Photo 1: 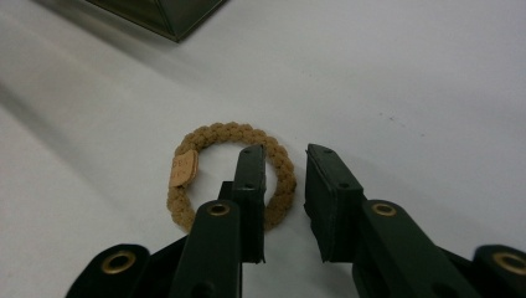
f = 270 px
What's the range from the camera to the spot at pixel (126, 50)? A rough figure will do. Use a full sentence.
The camera is separated from the spot at pixel (126, 50) by 17 centimeters.

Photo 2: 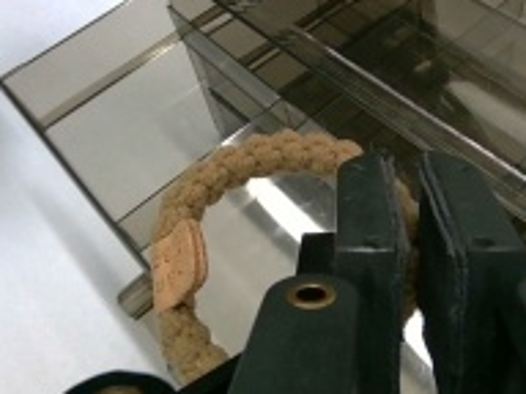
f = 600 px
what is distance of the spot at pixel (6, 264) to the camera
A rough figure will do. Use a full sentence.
From the lens, the spot at pixel (6, 264) is about 29 centimeters away.

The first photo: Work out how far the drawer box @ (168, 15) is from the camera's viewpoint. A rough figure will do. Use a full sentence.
From where the picture was taken, the drawer box @ (168, 15) is about 15 centimeters away.

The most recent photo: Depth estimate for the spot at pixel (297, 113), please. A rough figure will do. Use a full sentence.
The camera is separated from the spot at pixel (297, 113) by 20 centimeters.

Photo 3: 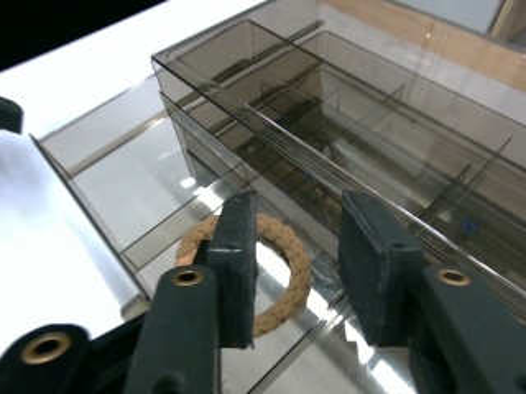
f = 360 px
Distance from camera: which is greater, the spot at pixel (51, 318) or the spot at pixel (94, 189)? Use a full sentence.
Of the spot at pixel (51, 318) and the spot at pixel (94, 189), the one with the larger depth is the spot at pixel (94, 189).

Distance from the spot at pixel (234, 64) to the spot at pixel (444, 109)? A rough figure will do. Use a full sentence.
The straight-line distance between the spot at pixel (444, 109) and the spot at pixel (234, 64) is 13 centimeters.

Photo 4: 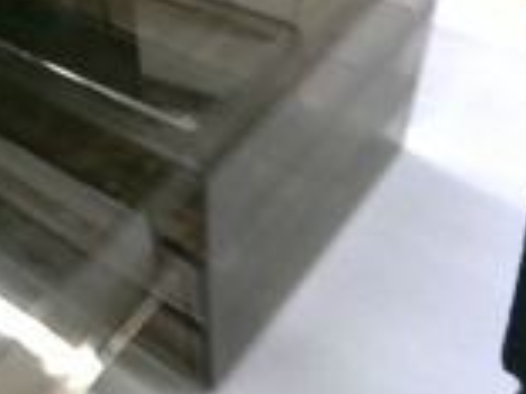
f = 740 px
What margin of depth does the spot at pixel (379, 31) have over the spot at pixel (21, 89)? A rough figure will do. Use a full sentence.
From the camera, the spot at pixel (379, 31) is more distant than the spot at pixel (21, 89) by 3 centimeters.

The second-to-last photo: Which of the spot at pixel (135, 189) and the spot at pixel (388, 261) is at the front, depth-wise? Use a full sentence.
The spot at pixel (135, 189) and the spot at pixel (388, 261) differ in depth, and the closer of them is the spot at pixel (388, 261).

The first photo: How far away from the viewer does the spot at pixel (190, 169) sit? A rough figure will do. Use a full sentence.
Relative to the camera, the spot at pixel (190, 169) sits at a depth of 11 centimeters.

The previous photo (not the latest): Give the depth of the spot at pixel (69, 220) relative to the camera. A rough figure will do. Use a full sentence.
The spot at pixel (69, 220) is at a depth of 26 centimeters.

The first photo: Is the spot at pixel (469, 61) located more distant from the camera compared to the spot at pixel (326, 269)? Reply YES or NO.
YES

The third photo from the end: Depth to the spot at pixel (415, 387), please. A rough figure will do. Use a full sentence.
Judging by eye, the spot at pixel (415, 387) is 22 centimeters from the camera.

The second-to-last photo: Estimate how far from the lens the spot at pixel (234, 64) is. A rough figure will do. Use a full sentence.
Along the camera's viewing axis, the spot at pixel (234, 64) is 22 centimeters out.

